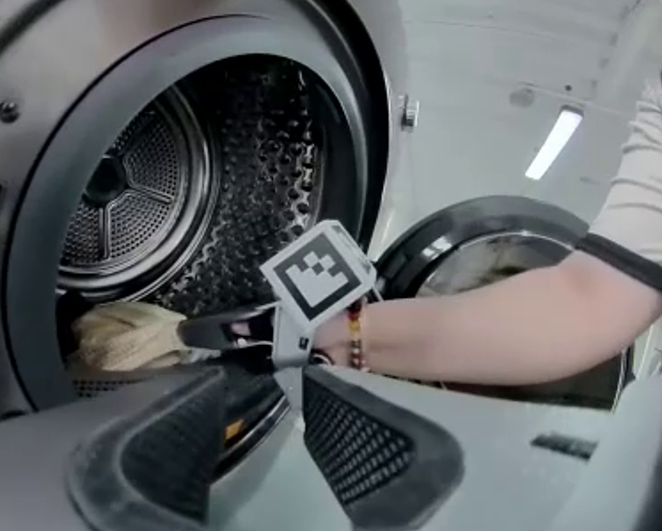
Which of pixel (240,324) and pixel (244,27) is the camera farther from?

Pixel (240,324)

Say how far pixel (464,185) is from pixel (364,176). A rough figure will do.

~470 cm

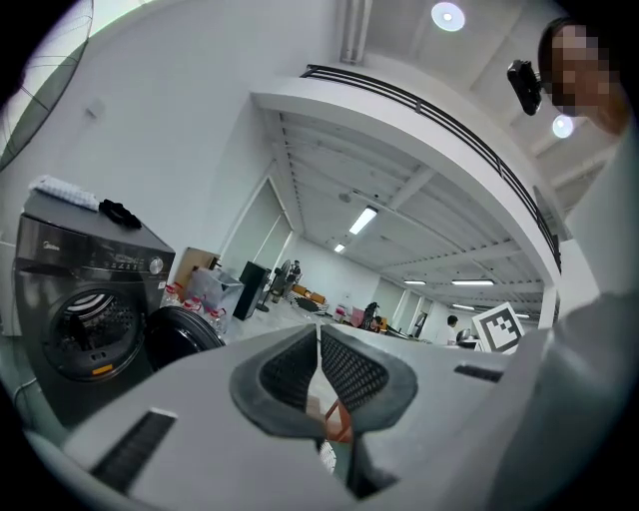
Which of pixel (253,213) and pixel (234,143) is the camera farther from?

Pixel (253,213)

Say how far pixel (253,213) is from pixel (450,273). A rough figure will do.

~535 cm

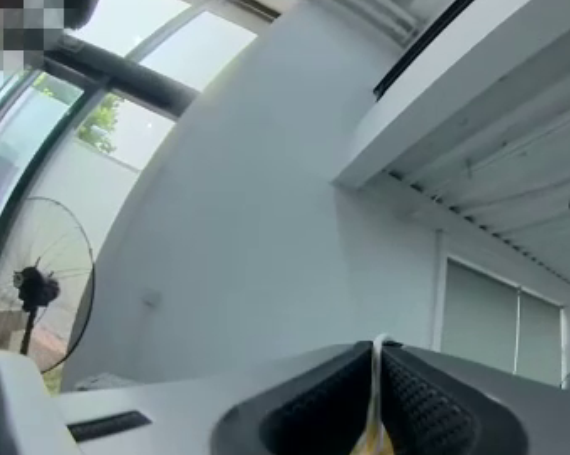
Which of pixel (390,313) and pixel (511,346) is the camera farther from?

Pixel (511,346)

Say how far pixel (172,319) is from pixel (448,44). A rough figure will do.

~200 cm

